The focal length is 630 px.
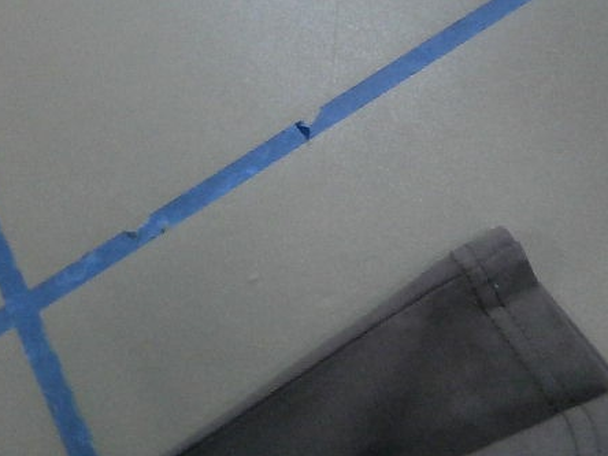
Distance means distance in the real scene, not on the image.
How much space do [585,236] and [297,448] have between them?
0.398ft

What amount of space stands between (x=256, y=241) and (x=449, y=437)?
0.097 meters

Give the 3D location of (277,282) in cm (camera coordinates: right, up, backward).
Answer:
(-0.9, -2.0, -23.1)

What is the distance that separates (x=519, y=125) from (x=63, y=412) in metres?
0.195

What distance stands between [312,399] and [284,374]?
0.013m

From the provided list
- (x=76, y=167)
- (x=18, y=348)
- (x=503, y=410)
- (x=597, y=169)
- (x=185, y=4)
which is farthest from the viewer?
(x=185, y=4)

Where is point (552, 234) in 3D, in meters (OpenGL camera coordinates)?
(0.087, -0.002, -0.216)

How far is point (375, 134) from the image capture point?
0.799ft

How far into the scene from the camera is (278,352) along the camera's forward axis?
0.221 m

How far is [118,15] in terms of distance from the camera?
0.292 metres

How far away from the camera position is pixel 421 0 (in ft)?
0.856

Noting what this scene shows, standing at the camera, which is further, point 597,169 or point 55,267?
point 55,267

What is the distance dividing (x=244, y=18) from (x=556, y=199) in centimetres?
15.3

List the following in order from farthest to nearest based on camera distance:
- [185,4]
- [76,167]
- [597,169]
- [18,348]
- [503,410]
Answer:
[185,4] > [76,167] > [18,348] > [597,169] > [503,410]

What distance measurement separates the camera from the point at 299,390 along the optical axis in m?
0.215

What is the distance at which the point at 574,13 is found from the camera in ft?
0.803

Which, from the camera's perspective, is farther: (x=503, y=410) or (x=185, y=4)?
(x=185, y=4)

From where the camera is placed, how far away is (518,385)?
20.0cm

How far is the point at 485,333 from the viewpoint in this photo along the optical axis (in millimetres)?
208

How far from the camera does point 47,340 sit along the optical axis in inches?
9.50

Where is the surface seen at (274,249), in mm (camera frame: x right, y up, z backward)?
(-11, -8, -235)

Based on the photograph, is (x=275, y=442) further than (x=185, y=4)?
No
